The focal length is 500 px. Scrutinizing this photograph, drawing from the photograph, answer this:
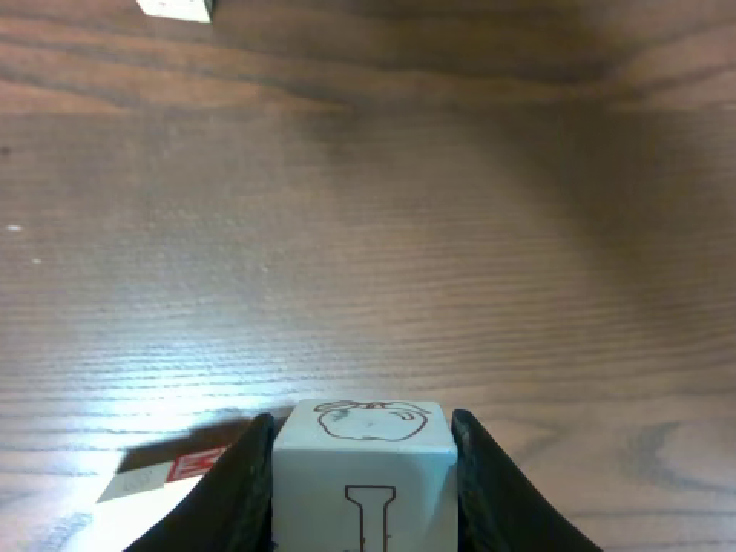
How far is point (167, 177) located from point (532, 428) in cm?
23.4

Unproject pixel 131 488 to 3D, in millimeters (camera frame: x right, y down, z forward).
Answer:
(-109, 97, 224)

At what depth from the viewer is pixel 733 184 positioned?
0.948 ft

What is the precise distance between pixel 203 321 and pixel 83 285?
5.8 cm

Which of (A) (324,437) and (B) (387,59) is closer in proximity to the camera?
(A) (324,437)

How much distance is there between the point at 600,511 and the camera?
11.44 inches

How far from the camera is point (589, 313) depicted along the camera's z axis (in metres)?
0.280

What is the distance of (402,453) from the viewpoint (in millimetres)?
78

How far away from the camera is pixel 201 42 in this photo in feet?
0.768

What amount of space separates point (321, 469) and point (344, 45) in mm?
222

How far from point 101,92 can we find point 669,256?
0.311m

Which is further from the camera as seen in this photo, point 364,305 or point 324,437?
point 364,305

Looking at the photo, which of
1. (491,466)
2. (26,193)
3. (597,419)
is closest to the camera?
(491,466)

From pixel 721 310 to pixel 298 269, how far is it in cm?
24.7

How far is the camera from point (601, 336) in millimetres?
282

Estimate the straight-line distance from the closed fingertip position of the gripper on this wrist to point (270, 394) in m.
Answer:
0.167

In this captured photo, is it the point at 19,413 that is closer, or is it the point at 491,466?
the point at 491,466

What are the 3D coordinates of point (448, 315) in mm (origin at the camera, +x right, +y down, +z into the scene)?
(43, 21, 266)

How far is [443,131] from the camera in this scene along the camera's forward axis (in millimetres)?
258

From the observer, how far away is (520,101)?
0.865ft

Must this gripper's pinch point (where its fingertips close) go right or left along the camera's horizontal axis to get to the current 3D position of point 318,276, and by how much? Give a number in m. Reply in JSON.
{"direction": "left", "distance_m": 0.023}

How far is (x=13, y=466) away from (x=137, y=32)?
0.216 m

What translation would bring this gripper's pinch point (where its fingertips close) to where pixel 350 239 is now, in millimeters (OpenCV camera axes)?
(-7, -53, 159)

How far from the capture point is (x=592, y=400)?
284 millimetres

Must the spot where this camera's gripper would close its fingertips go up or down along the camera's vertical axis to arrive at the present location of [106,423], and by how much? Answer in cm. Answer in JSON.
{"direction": "down", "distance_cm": 3.8}

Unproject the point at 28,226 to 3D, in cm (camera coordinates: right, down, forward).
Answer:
(-15.9, -2.3, 22.7)

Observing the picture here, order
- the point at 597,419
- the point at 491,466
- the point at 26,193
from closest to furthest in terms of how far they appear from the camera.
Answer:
the point at 491,466
the point at 26,193
the point at 597,419
